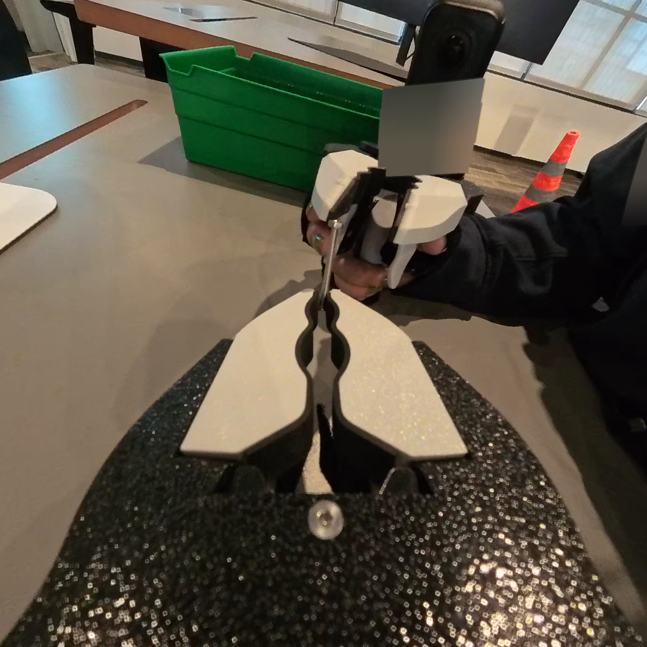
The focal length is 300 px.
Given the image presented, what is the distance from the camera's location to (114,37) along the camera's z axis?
2.746 m

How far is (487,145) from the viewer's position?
11.219 ft

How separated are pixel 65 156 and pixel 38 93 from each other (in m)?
0.220

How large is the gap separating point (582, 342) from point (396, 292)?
0.568 ft

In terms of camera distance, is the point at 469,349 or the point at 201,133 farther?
the point at 201,133

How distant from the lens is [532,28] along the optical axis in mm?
1959

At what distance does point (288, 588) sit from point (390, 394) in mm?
45

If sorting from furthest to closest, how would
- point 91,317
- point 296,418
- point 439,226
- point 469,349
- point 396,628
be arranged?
point 469,349, point 91,317, point 439,226, point 296,418, point 396,628

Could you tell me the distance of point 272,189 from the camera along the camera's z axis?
14.47 inches

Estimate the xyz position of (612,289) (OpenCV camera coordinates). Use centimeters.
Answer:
(26.8, -3.3, 27.4)

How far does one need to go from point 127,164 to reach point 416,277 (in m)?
0.346

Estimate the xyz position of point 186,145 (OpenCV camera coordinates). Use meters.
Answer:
(-0.167, -0.218, 0.352)

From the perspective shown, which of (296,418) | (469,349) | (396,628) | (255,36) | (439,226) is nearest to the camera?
(396,628)

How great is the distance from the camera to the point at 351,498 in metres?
0.054

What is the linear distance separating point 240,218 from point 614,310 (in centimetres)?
35.1

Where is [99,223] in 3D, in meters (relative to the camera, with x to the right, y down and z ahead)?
(-0.195, -0.087, 0.254)

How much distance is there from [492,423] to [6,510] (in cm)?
18.5

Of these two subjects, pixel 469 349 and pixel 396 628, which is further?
pixel 469 349

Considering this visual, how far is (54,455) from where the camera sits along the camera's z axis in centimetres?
13.9

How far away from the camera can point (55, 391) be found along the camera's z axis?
157mm

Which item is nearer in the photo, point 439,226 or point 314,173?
point 439,226

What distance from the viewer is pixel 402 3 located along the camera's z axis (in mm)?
1885

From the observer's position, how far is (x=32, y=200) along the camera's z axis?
0.817 ft
